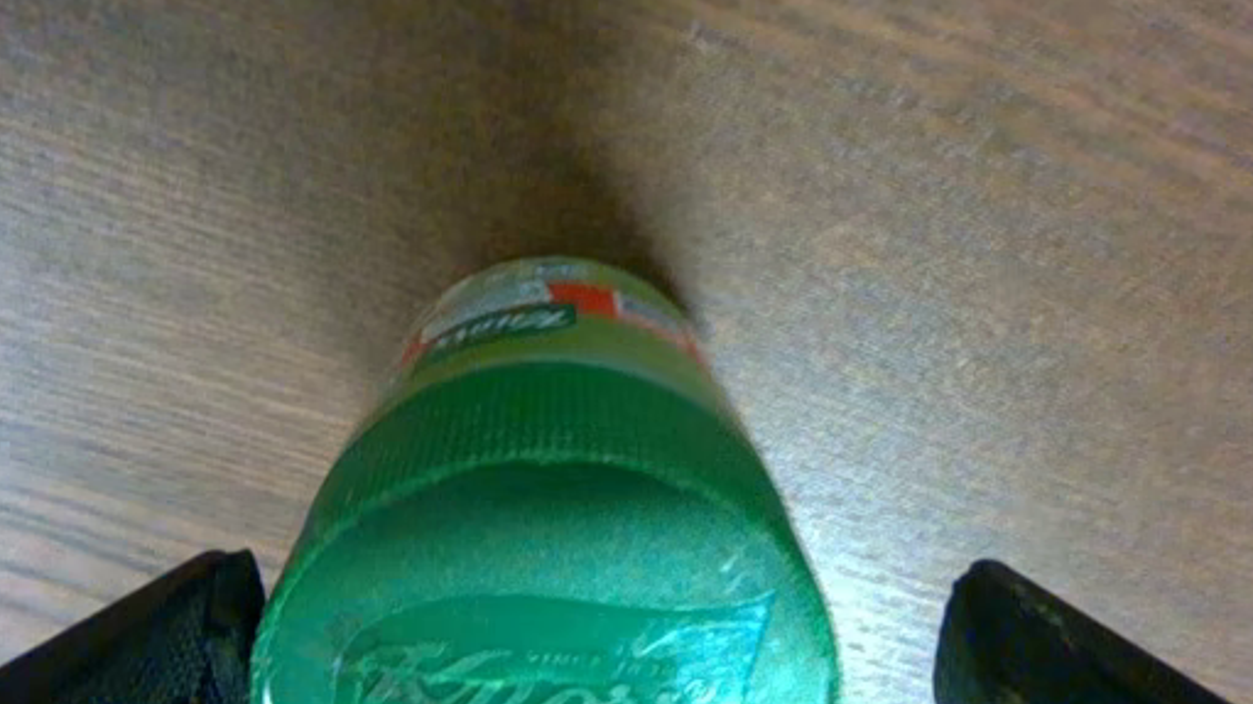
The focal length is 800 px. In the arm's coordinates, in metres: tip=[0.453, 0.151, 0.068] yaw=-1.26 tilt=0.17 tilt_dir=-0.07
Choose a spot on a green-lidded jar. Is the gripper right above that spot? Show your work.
Green-lidded jar: pixel (545, 597)
Going straight down, the gripper lands at: (589, 603)
Offset right in the picture ≈ -0.004 m
Offset up in the picture ≈ 0.006 m
Picture right, in the arm's axes = (cos(yaw), sin(yaw)) = (cos(-1.26), sin(-1.26)) = (0.306, -0.952)
Picture up, in the arm's axes = (-sin(yaw), cos(yaw)) = (0.952, 0.306)
Move = offset right × picture right + offset up × picture up = -0.004 × (0.306, -0.952) + 0.006 × (0.952, 0.306) = (0.004, 0.006) m
Goal = tip + move = (0.453, 0.151) + (0.004, 0.006) = (0.457, 0.157) m
Distance to move = √(0.004² + 0.006²) = 0.007 m
Lined up (within 0.02 m)? 0.007 < 0.02, so yes
